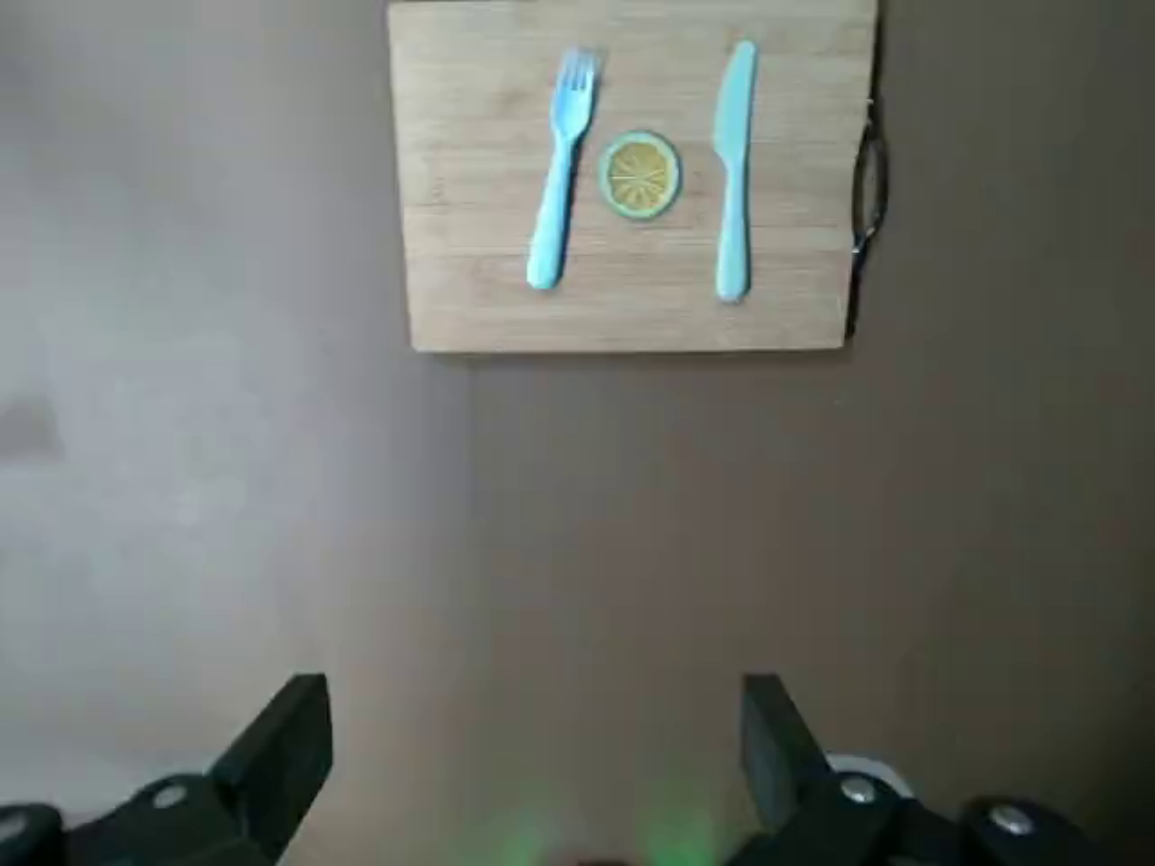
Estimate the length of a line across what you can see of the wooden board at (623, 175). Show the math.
Actual size ≈ 32.8 cm
Opposite edges: (399, 175), (852, 175)
Size in the image = 852 − 399 = 453 px
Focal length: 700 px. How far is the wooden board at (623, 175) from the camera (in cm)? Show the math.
Depth = focal length × actual size ÷ size in the image = 700 × 32.8 ÷ 453 = 50.7 cm
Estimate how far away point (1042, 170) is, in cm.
50.5
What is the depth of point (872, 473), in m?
0.575
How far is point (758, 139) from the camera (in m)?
0.494
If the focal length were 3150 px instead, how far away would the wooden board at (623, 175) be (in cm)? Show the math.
Depth = focal length × actual size ÷ size in the image = 3150 × 32.8 ÷ 453 = 228.1 cm
